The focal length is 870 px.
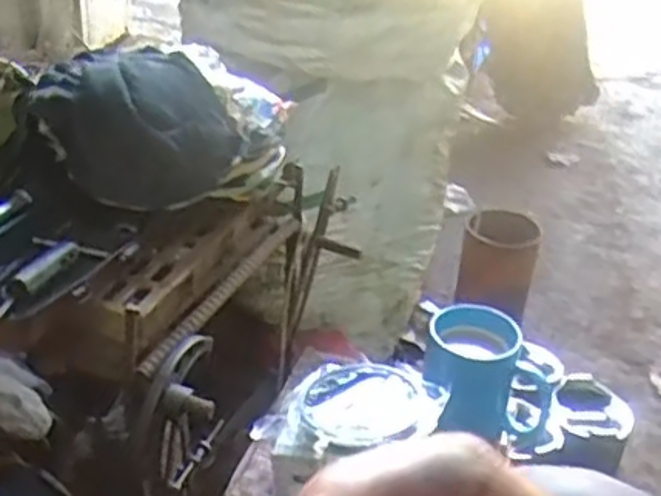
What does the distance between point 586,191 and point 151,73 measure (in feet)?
3.681

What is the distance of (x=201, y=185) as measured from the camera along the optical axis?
681 millimetres

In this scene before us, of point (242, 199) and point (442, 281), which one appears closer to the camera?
point (242, 199)

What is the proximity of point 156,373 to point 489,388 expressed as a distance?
12.05 inches

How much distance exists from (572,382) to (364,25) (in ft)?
1.586

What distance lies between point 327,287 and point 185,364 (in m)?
0.500

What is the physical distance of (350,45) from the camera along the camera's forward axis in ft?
3.368

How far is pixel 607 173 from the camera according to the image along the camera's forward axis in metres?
1.680

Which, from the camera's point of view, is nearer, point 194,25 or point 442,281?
point 194,25

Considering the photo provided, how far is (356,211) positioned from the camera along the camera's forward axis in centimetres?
110.0

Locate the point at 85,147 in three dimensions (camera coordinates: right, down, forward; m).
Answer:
(-0.193, -0.079, 0.679)

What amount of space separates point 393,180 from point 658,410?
442 millimetres

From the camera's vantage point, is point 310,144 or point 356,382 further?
point 310,144

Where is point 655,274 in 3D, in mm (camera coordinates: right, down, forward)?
(508, 42, 1381)

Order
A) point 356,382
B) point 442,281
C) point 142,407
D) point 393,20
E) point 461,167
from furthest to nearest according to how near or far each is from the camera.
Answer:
point 461,167, point 442,281, point 393,20, point 356,382, point 142,407

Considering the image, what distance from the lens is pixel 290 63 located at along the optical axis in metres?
1.031

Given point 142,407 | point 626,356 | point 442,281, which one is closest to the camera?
point 142,407

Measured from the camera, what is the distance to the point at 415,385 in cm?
71.4

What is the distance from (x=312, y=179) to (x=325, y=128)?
68 mm

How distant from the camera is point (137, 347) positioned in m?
0.635

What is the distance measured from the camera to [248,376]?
110.2 centimetres

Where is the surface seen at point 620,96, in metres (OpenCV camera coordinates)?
(0.650, -0.341, 1.983)

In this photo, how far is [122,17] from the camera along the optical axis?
2193 millimetres
